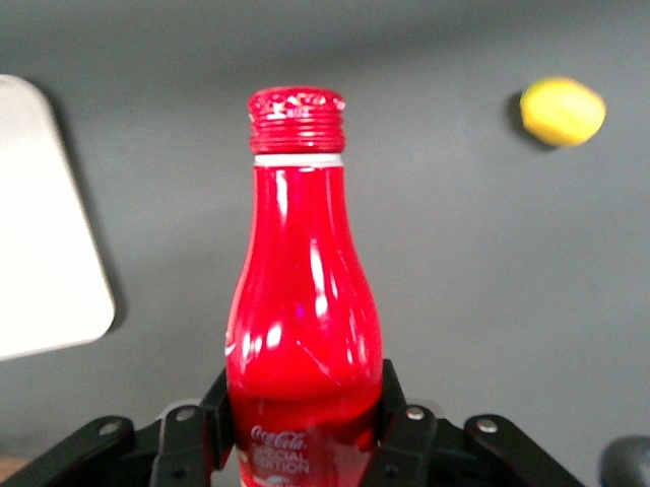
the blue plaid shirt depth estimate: Not found.
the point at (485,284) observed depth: 45.1 centimeters.
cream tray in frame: Yes.
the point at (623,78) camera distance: 41.4 centimeters.
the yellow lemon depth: 36.9 centimeters.
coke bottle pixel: (304,305)
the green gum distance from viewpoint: Not in frame.
